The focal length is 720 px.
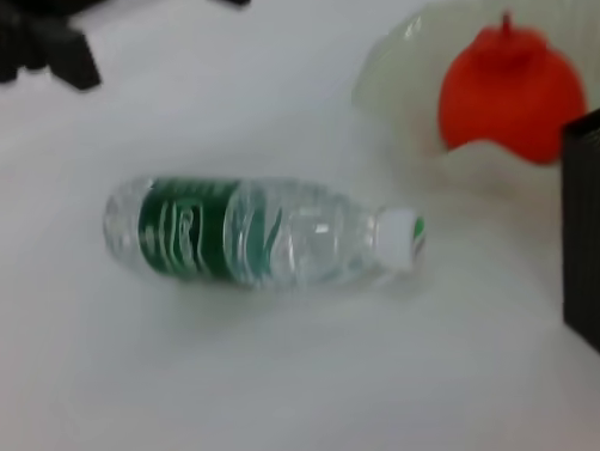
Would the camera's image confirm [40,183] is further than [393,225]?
Yes

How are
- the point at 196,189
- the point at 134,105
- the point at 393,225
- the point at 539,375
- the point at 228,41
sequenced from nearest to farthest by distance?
the point at 539,375, the point at 393,225, the point at 196,189, the point at 134,105, the point at 228,41

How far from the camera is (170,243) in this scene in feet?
1.276

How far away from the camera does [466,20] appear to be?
0.504 metres

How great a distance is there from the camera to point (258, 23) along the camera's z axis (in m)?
0.715

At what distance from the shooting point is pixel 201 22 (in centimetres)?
75.3

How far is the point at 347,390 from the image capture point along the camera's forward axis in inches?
13.27

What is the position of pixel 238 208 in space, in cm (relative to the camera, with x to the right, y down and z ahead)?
(-3.2, -0.9, 37.6)

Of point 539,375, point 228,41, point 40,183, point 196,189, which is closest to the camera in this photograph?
point 539,375

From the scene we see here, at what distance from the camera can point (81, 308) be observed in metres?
0.434

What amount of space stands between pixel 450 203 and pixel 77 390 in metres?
0.232

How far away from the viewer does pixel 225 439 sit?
332 mm

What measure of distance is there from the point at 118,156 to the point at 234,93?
0.109 meters

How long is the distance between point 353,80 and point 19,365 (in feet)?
1.064

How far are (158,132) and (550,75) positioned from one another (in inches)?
12.23

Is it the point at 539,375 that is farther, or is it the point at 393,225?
the point at 393,225

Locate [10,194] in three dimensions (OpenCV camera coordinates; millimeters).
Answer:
(-220, -23, 563)

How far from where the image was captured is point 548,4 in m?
0.502

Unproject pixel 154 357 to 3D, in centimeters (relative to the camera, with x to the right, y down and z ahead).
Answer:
(-7.7, 7.0, 38.6)

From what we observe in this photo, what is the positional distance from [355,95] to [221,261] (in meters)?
0.142

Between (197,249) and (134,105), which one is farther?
(134,105)

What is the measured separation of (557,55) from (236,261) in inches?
8.59

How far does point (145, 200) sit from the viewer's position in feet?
1.312
